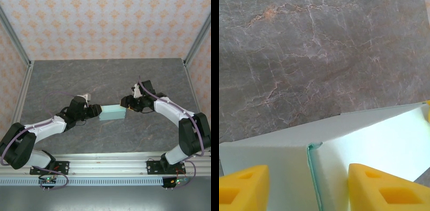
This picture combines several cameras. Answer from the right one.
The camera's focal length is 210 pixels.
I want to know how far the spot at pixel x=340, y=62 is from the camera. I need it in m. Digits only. 0.282
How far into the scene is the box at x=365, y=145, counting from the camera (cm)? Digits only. 11.2
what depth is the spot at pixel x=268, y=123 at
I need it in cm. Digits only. 18.8
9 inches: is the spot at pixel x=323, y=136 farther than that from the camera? nope
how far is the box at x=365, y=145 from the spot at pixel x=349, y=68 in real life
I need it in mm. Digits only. 198
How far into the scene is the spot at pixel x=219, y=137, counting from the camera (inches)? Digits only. 6.1
